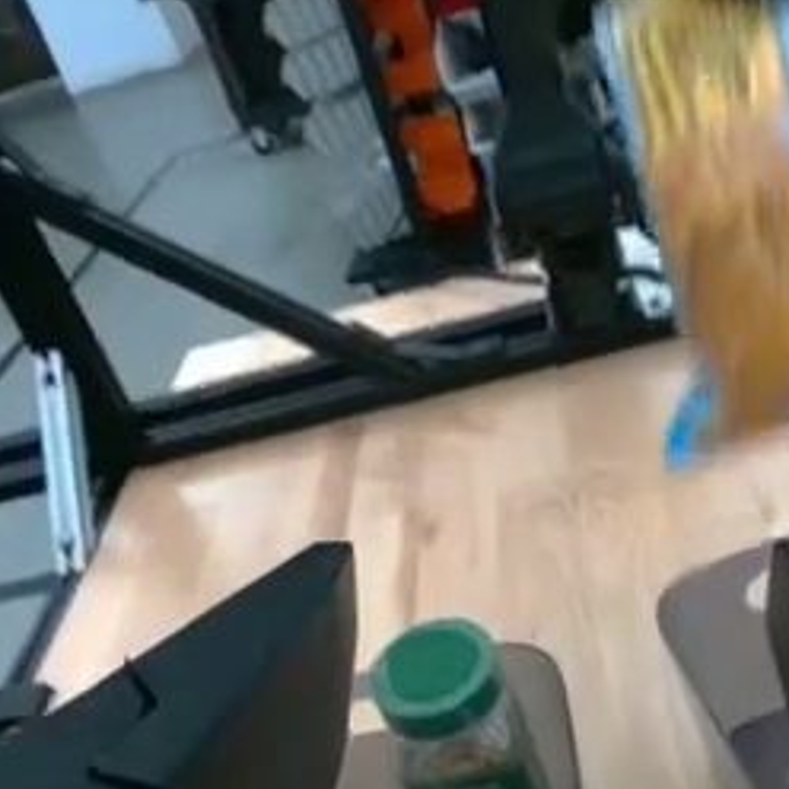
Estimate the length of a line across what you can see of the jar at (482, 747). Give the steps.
Actual size ≈ 4.5 cm
Opposite edges: (401, 777), (527, 732)
Size in pixels = √((527 - 401)² + (777 - 732)²) = 134 px
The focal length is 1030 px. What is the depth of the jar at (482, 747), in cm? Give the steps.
Depth = focal length · actual size / size in pixels = 1030 · 4.5 / 134 = 34.6 cm
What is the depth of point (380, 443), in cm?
70.1
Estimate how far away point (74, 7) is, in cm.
502.2
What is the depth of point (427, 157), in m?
2.73
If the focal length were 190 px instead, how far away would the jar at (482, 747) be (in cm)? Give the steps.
Depth = focal length · actual size / size in pixels = 190 · 4.5 / 134 = 6.4 cm
